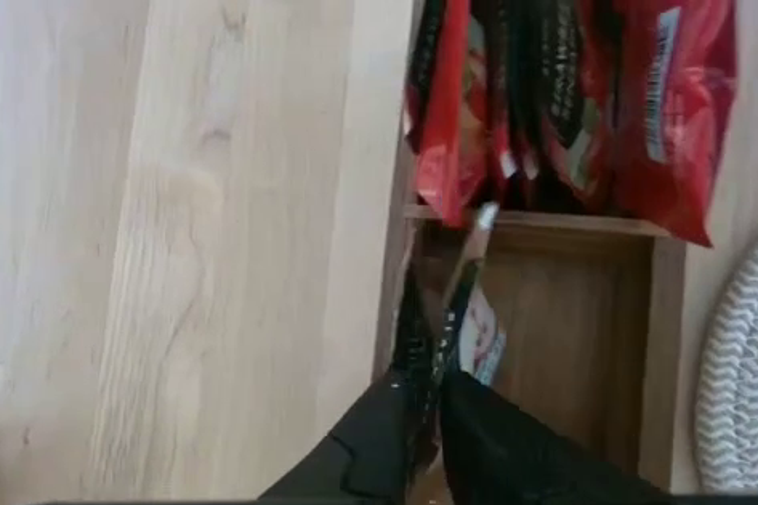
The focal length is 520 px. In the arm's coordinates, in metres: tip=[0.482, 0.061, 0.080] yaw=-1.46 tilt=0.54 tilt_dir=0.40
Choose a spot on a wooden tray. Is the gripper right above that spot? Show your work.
Wooden tray: pixel (667, 347)
Spot straight below the gripper: (436, 383)
Error right in the picture ~ 0.077 m
Error up in the picture ~ 0.011 m
Picture right, in the arm's axes = (cos(yaw), sin(yaw)) = (cos(-1.46), sin(-1.46)) = (0.111, -0.994)
Picture up, in the arm's axes = (-sin(yaw), cos(yaw)) = (0.994, 0.111)
Move = error right * picture right + error up * picture up = 0.077 * (0.111, -0.994) + 0.011 * (0.994, 0.111) = (0.019, -0.075) m
New position = tip + move = (0.482, 0.061) + (0.019, -0.075) = (0.501, -0.014) m
Length of the move = sqrt(0.019**2 + (-0.075)**2) = 0.077 m
Lined up (within 0.02 m)? 0.077 >= 0.02, so no
